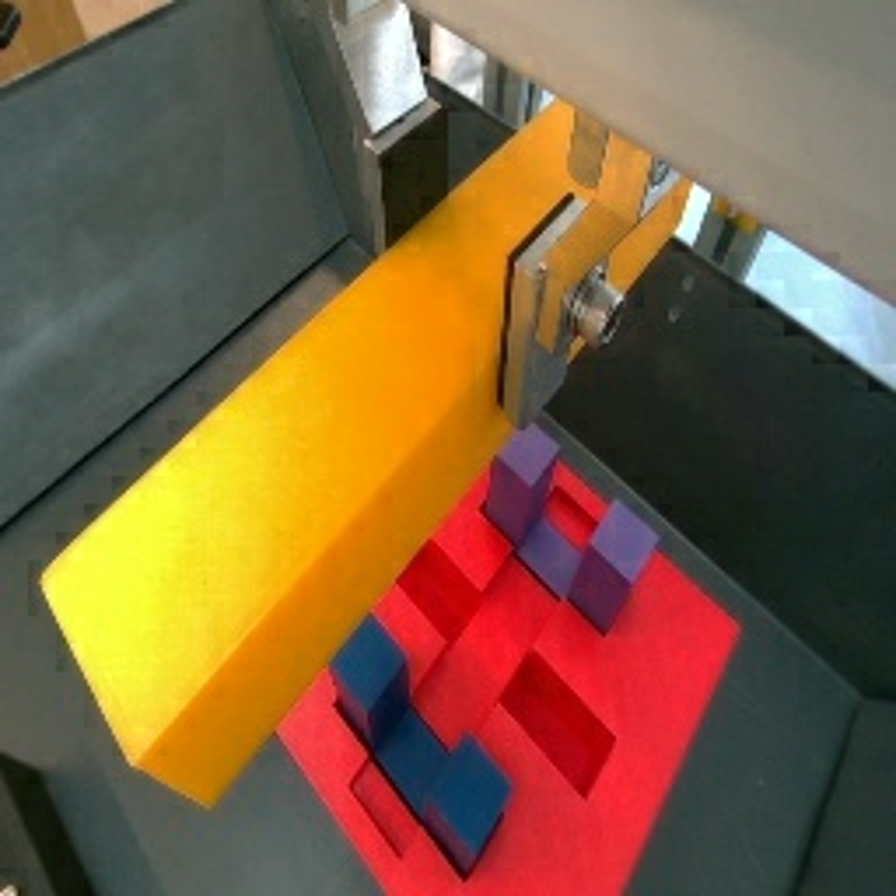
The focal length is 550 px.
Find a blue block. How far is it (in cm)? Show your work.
Location: (470, 796)
Opposite edges: (434, 789), (499, 822)
Apparent size = sqrt((499 - 434)^2 + (822 - 789)^2) = 73 px
Actual size ≈ 3.2 cm
Distance = focal length * actual size / apparent size = 550 * 3.2 / 73 = 24.1 cm
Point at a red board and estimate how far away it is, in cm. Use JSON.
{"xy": [589, 729], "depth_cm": 33.8}
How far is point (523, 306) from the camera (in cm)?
10.9
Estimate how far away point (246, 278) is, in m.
0.526
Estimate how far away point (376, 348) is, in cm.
12.3
